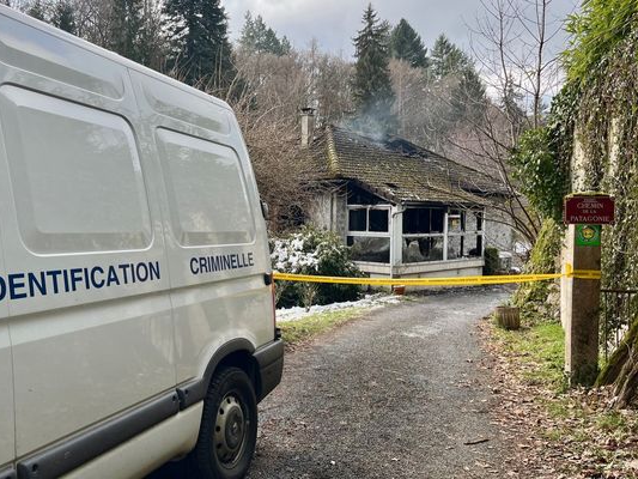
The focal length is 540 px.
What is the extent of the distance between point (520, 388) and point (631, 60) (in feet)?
12.8

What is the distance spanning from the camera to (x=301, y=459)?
13.7ft

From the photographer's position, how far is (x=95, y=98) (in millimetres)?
2578

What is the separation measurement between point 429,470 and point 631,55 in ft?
16.7

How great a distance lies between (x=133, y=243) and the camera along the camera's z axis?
2.65m

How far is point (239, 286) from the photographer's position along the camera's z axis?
3.69 metres

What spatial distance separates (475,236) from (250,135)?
447 inches

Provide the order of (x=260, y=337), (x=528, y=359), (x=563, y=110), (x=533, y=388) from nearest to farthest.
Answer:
(x=260, y=337) → (x=533, y=388) → (x=528, y=359) → (x=563, y=110)

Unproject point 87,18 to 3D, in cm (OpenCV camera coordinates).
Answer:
(-1063, -1017, 2468)

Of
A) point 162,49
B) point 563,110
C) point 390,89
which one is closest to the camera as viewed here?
point 563,110

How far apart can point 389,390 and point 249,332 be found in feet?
9.15

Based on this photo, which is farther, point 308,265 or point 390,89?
point 390,89

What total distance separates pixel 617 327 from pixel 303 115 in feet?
53.3

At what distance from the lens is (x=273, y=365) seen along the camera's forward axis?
163 inches

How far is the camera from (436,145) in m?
27.4

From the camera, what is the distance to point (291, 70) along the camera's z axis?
36502 millimetres

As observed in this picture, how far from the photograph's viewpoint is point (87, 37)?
23.8 m

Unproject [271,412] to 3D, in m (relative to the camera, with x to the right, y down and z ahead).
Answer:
(-0.46, 1.67, 5.21)

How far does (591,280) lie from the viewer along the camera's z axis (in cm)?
561

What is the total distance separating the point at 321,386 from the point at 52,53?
4718 mm

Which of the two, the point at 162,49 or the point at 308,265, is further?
the point at 162,49

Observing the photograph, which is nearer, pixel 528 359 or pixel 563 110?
pixel 528 359

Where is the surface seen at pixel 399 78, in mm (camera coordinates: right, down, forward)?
(6674, -13417, 45165)
